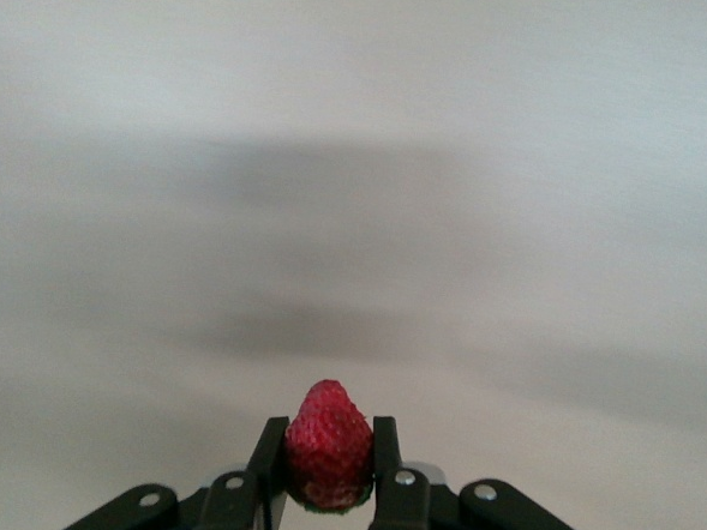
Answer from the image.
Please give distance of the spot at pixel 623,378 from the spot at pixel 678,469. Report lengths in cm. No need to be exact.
6 centimetres
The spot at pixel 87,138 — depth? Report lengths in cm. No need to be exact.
27 centimetres
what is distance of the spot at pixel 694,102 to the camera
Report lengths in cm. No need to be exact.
20 centimetres
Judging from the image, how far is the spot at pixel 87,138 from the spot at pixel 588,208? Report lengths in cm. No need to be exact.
27 centimetres
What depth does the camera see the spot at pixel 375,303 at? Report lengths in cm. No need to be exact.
26 centimetres
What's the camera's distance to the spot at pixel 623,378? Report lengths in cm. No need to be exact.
24 centimetres
